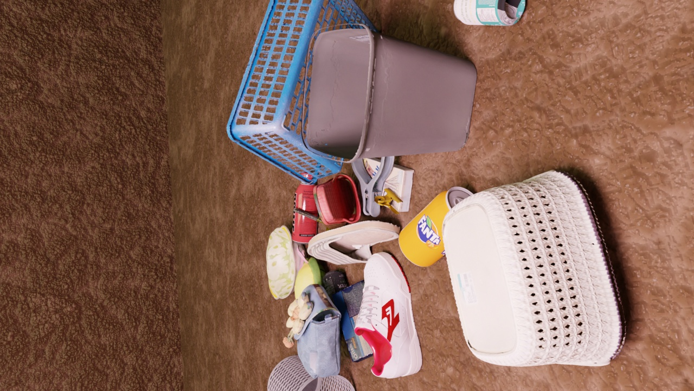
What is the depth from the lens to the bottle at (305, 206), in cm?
124.9
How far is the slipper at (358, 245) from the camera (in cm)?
103.4
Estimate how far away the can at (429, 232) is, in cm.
81.1
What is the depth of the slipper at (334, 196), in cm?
99.2
